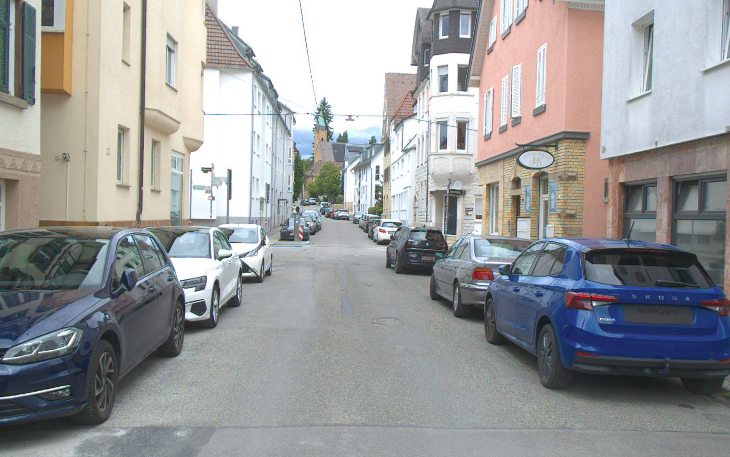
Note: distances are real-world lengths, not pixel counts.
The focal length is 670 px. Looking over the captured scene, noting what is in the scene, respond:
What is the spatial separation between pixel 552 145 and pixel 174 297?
1336 cm

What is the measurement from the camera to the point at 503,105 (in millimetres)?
24295

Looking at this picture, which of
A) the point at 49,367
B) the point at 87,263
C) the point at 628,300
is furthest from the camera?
the point at 87,263

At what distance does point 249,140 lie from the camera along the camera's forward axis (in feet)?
135

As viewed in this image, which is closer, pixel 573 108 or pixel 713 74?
pixel 713 74

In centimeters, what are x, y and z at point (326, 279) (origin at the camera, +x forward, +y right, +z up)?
(1869, -108, -134)

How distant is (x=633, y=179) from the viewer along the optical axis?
13.6 m

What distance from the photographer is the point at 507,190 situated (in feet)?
77.6

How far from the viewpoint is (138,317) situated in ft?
19.8

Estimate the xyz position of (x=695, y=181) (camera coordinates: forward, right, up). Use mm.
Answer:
(11542, 5644, 766)

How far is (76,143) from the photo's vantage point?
15443 mm

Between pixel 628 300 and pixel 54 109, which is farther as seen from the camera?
pixel 54 109

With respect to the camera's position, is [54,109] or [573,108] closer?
[54,109]

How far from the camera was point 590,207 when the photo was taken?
17664mm

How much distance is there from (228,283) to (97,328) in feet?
19.3

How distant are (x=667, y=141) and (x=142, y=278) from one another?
9331mm

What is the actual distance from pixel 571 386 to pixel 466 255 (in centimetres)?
564

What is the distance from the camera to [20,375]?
445cm

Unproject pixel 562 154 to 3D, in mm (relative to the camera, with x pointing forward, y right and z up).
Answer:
(17939, 5245, 1876)

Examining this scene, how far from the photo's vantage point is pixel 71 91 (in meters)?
15.3

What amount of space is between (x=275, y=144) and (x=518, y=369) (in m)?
52.8

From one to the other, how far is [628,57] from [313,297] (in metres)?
7.92

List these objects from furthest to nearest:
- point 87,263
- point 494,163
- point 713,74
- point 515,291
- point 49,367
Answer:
1. point 494,163
2. point 713,74
3. point 515,291
4. point 87,263
5. point 49,367
